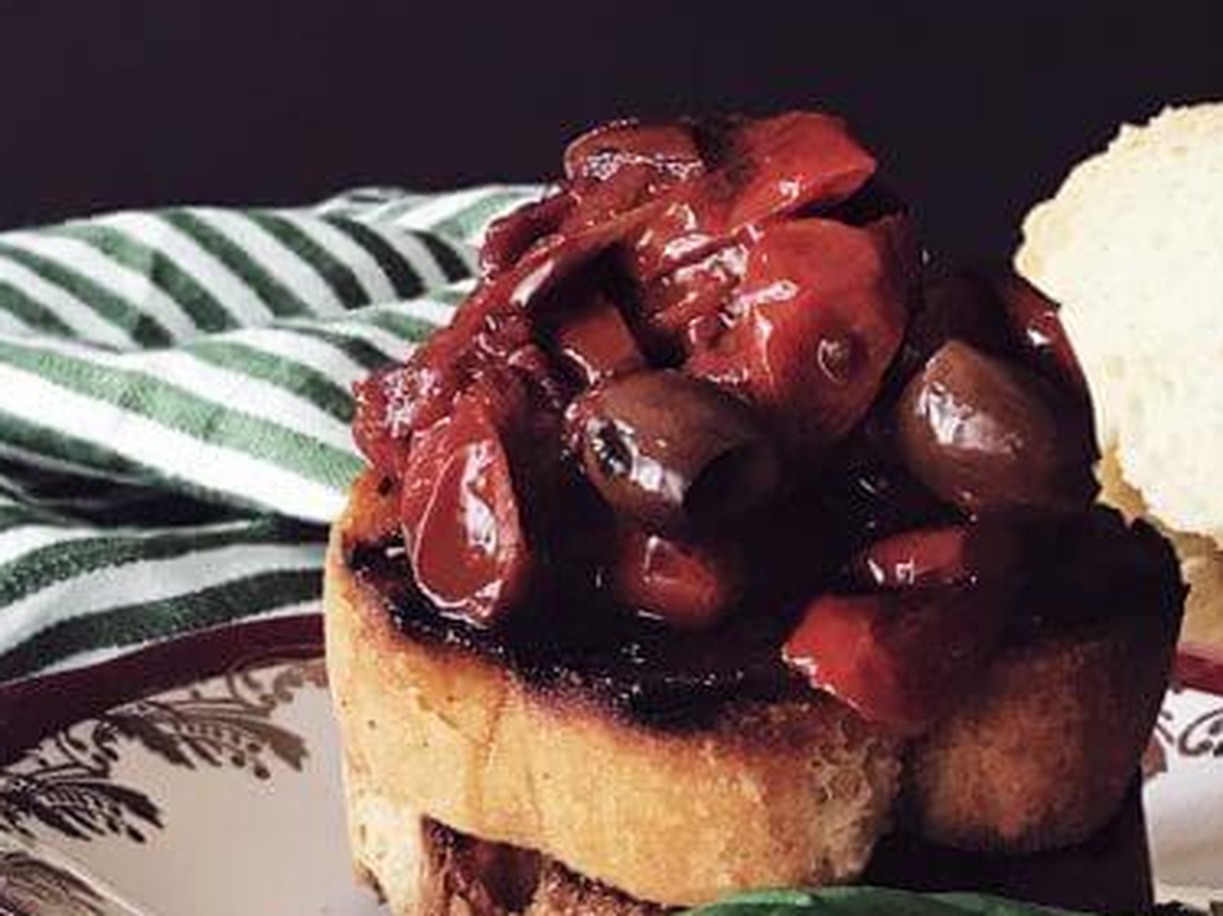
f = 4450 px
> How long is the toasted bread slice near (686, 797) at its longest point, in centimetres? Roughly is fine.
around 9 centimetres
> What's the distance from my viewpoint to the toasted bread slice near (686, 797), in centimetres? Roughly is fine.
around 46 centimetres
